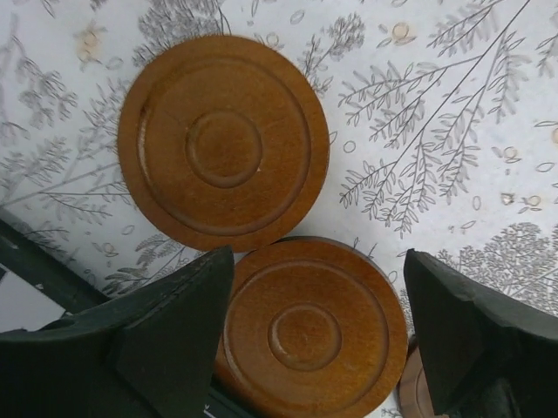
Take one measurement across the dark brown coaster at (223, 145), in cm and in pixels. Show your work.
Physical span ≈ 10.7 cm
Edges: (117, 138), (327, 148)
Span in the image = √((327 - 117)² + (148 - 138)²) = 210 px
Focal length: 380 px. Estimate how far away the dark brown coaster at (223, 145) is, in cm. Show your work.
Depth = focal length · physical span / span in the image = 380 · 10.7 / 210 = 19.4 cm
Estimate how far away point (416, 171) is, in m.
0.20
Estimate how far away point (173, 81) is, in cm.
18.6
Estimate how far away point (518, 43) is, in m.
0.18
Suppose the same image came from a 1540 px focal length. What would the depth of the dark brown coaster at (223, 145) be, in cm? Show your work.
Depth = focal length · physical span / span in the image = 1540 · 10.7 / 210 = 78.5 cm
